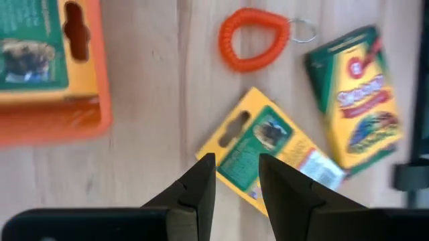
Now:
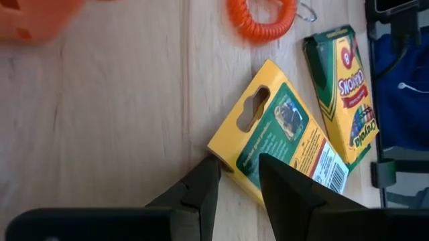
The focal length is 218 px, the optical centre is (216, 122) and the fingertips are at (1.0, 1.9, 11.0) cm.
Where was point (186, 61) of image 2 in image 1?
[183, 98]
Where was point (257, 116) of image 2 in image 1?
[236, 134]
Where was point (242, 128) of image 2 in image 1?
[221, 145]
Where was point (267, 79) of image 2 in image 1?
[249, 104]
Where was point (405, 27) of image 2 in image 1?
out of view
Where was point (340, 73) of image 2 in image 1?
[341, 85]
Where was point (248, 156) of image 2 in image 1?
[228, 165]
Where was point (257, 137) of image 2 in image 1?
[236, 151]
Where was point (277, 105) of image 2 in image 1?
[257, 124]
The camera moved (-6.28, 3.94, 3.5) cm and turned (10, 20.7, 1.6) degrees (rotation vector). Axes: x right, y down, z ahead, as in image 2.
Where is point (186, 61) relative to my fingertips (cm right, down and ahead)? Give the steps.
In image 1: (183, 98)
Lens distortion: small
Without the rotation = (183, 98) rotated by (-10, -20.7, -1.6) degrees = (94, 138)
Disparity in x = 94 - 186 = -92 px
Pixels from centre = 94 - 216 = -122 px
Depth = (focal length * move right - pixels from centre * move ahead) / disparity = (218 * (-6.28) - (-122) * 3.5) / (-92) = (-1369.04 - (-427)) / (-92) = -942.04 / (-92) = 10.2 cm
Right of the camera = (x - centre x) * depth / focal length = (186 - 216) * 10.2 / 218 = -1.4 cm
Down from the camera = (y - centre y) * depth / focal length = (61 - 122) * 10.2 / 218 = -2.9 cm
From the fingertips = (right, down, depth) - fingertips = (-1.4, -2.9, 10.2) - (1.0, 1.9, 11.0) = (-2.4, -4.8, -0.8) cm
Between the fingers? no
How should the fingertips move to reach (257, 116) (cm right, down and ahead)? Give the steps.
In image 1: (236, 134)
Lens distortion: small
Without the rotation = (236, 134) rotated by (-10, -20.7, -1.6) degrees = (156, 175)
Disparity in x = 156 - 257 = -101 px
Pixels from centre = 156 - 216 = -60 px
Depth = (focal length * move right - pixels from centre * move ahead) / disparity = (218 * (-6.28) - (-60) * 3.5) / (-101) = (-1369.04 - (-210)) / (-101) = -1159.04 / (-101) = 11.5 cm
Right of the camera = (x - centre x) * depth / focal length = (257 - 216) * 11.5 / 218 = 2.2 cm
Down from the camera = (y - centre y) * depth / focal length = (116 - 122) * 11.5 / 218 = -0.3 cm
From the fingertips = (right, down, depth) - fingertips = (2.2, -0.3, 11.5) - (1.0, 1.9, 11.0) = (1.2, -2.2, 0.5) cm
Between the fingers? no
